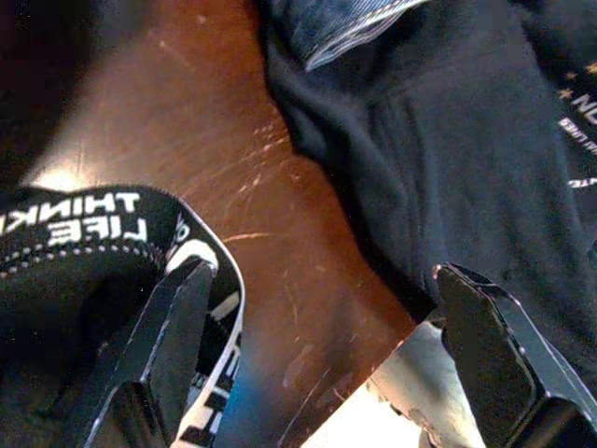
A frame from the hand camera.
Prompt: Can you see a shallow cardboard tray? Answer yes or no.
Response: No

